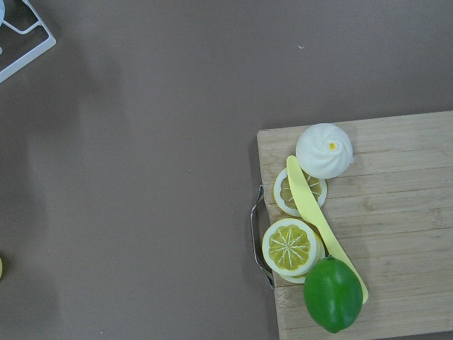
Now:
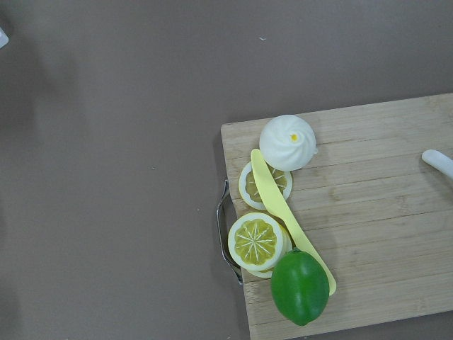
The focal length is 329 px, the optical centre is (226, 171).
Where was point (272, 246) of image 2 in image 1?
[306, 253]
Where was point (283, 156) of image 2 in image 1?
[320, 164]
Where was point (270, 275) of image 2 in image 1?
[302, 281]
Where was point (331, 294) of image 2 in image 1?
[364, 303]
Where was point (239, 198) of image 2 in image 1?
[273, 204]
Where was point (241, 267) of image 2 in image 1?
[273, 271]
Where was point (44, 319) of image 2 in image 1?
[80, 312]
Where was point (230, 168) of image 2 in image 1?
[265, 173]
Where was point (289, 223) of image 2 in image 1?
[323, 230]
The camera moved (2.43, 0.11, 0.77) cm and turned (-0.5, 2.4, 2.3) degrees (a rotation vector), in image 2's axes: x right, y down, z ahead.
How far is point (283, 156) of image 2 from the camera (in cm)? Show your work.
In image 1: (320, 164)
Lens distortion: small
Corrected for the turn = (320, 164) rotated by (0.5, -2.4, -2.3) degrees = (305, 158)
Disparity in x = 305 - 283 = 22 px
Pixels from centre = 305 - 226 = 79 px
Depth = (focal length · move right - pixels from centre · move ahead) / disparity = (329 · 2.43 - 79 · 0.77) / 22 = (799.47 - 60.83) / 22 = 738.64 / 22 = 33.6 cm
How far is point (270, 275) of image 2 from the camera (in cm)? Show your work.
In image 1: (302, 281)
Lens distortion: small
Corrected for the turn = (302, 281) rotated by (0.5, -2.4, -2.3) degrees = (292, 274)
Disparity in x = 292 - 270 = 22 px
Pixels from centre = 292 - 226 = 66 px
Depth = (focal length · move right - pixels from centre · move ahead) / disparity = (329 · 2.43 - 66 · 0.77) / 22 = (799.47 - 50.82) / 22 = 748.65 / 22 = 34.0 cm
